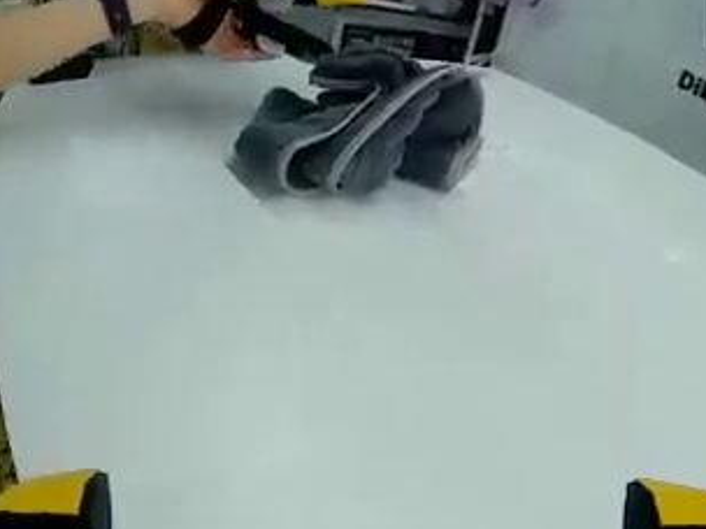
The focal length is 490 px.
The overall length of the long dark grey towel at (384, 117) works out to 0.228 m.
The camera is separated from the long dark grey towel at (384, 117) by 0.408 m.
